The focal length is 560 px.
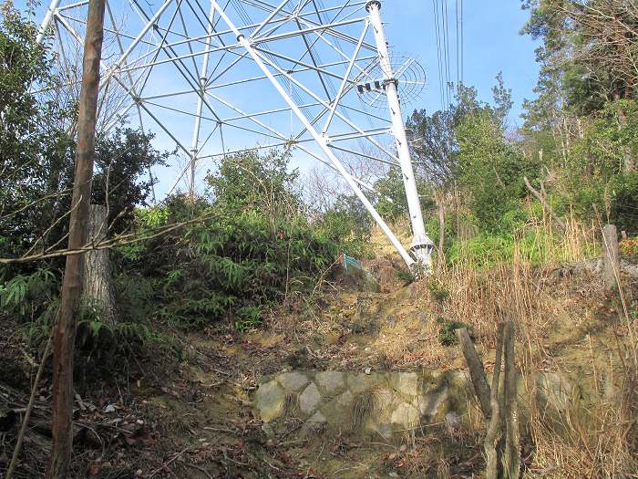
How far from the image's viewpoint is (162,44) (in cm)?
1222

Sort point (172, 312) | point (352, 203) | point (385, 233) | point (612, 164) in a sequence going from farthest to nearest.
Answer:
1. point (352, 203)
2. point (612, 164)
3. point (385, 233)
4. point (172, 312)

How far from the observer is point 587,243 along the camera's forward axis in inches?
317

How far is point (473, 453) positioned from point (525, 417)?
0.62 metres

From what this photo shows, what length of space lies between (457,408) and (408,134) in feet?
68.4

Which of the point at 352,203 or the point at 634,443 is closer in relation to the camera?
the point at 634,443

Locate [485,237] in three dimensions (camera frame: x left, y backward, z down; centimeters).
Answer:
(-329, -1105, -4)

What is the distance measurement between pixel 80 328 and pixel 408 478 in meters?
3.36

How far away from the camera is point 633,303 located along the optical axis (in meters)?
6.63

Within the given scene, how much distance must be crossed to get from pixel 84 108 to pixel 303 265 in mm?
6463

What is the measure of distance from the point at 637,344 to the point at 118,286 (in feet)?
17.7

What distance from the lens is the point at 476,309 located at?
693 cm

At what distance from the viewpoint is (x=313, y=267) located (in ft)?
32.1

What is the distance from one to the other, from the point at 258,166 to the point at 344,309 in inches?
218

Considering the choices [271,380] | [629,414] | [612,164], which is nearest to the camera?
[629,414]

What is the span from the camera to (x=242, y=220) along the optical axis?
9.54 metres

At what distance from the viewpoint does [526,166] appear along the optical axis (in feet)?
56.3

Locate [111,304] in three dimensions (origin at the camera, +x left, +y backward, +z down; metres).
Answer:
(2.24, -6.05, 0.70)

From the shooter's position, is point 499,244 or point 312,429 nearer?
point 312,429

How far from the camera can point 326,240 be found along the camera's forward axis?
33.3 ft

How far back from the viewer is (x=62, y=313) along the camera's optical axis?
3193mm

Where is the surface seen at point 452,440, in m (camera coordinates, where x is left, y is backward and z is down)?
(-1.28, -5.35, 1.92)

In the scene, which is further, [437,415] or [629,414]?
[437,415]
